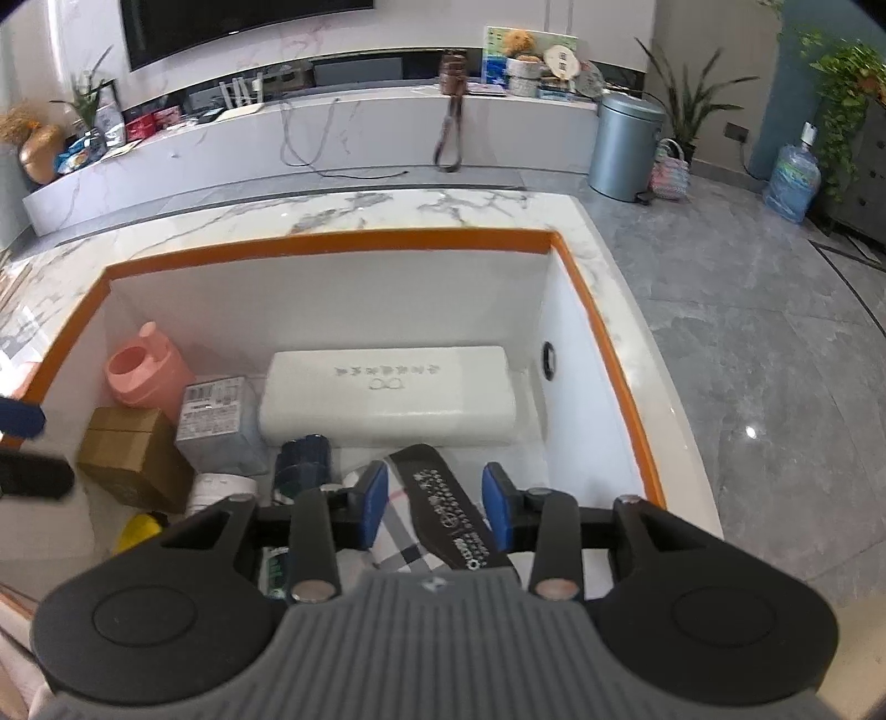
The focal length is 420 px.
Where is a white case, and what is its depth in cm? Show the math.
Pixel: (435, 396)
Edges: (262, 401), (514, 395)
Apparent size = √((514 - 262)² + (401 - 395)²) = 252 px
Real size ≈ 15.5 cm
Depth = focal length · real size / apparent size = 420 · 15.5 / 252 = 25.8 cm
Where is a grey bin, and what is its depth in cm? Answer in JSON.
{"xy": [629, 130], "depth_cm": 119.7}
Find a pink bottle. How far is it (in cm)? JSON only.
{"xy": [145, 373], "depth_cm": 20.6}
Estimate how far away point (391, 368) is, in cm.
26.0
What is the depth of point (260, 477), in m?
0.241
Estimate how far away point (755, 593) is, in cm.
4.5
